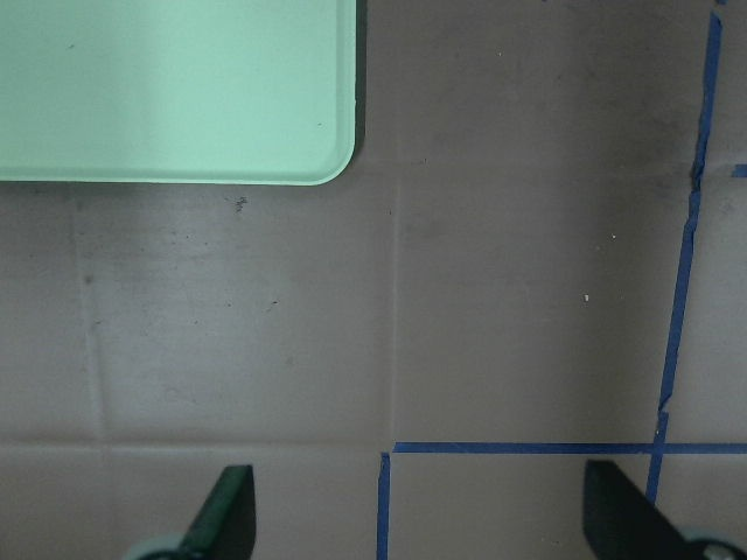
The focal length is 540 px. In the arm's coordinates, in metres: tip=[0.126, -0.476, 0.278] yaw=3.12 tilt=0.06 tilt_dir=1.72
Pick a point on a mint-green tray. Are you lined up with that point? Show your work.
Mint-green tray: at (123, 90)
Going straight down, the gripper lands at: (390, 298)
Offset right in the image ≈ -0.193 m
Offset up in the image ≈ 0.162 m
Image right, in the arm's axes = (cos(yaw), sin(yaw)) = (cos(3.12), sin(3.12)) = (-1.000, 0.022)
Image up, in the arm's axes = (-sin(yaw), cos(yaw)) = (-0.022, -1.000)
Move = offset right × image right + offset up × image up = -0.193 × (-1.000, 0.022) + 0.162 × (-0.022, -1.000) = (0.189, -0.166) m
New position = tip + move = (0.126, -0.476) + (0.189, -0.166) = (0.315, -0.642) m
Distance to move = √(0.189² + (-0.166)²) = 0.252 m
Lined up (within 0.02 m)? 0.252 ≥ 0.02, so no
